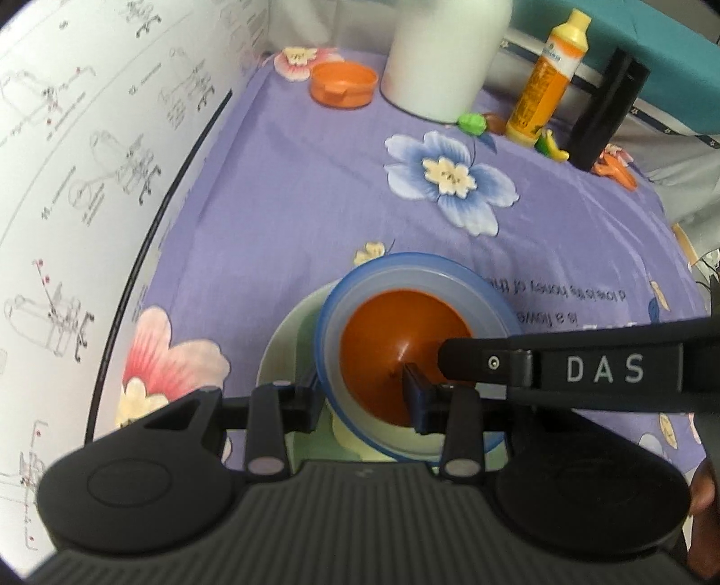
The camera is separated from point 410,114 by 422 millimetres.
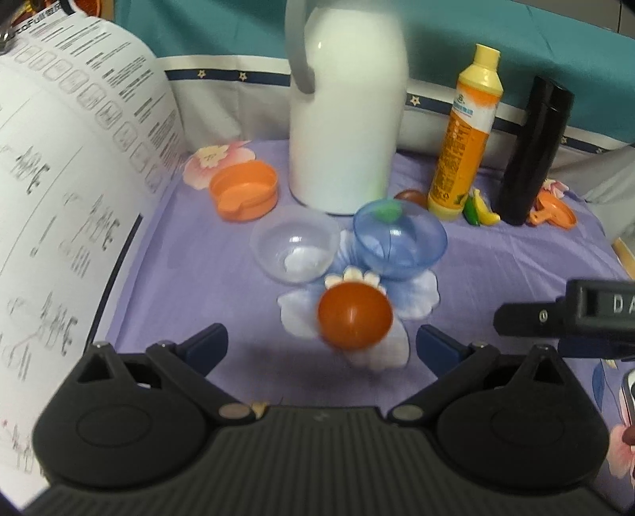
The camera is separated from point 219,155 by 457 millimetres.
